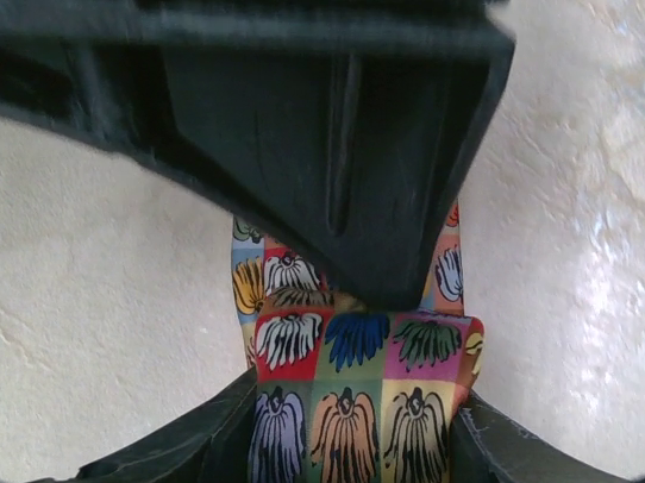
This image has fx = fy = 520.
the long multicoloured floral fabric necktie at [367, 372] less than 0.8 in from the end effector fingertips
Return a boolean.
False
